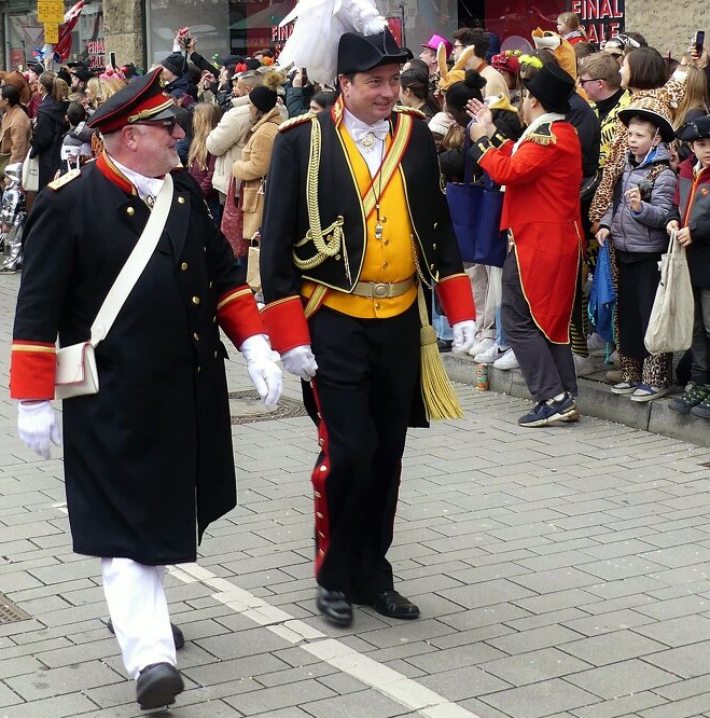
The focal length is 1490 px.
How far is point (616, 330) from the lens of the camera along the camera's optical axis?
8918 mm

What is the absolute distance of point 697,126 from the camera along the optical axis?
7914mm

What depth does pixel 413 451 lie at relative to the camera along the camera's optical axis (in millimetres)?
8152

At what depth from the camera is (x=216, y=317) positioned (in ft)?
16.7

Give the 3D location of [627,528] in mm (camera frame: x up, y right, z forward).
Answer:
(-760, 1221, 6664)

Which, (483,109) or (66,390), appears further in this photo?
(483,109)

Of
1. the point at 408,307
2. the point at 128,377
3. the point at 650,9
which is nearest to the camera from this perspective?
the point at 128,377

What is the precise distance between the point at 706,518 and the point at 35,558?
301 cm

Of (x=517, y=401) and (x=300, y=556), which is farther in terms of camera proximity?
(x=517, y=401)

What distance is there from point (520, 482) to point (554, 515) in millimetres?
605

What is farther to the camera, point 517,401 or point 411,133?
point 517,401

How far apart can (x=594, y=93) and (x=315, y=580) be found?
15.0 ft

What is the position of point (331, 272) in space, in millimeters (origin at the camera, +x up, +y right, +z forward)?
(319, -87, 5463)

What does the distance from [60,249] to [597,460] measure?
13.0ft

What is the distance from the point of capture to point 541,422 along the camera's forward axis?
858 cm

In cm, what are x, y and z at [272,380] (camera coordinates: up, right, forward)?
(-7, -28, 498)

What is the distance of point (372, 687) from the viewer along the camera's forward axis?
489 centimetres

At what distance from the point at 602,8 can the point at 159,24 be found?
11.4 m

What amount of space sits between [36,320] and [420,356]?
5.16ft

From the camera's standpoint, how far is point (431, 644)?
5305 millimetres

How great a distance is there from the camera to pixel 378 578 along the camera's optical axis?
563 centimetres

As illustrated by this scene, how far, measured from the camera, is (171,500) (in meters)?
4.79

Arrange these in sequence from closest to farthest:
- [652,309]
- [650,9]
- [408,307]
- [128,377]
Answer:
[128,377]
[408,307]
[652,309]
[650,9]
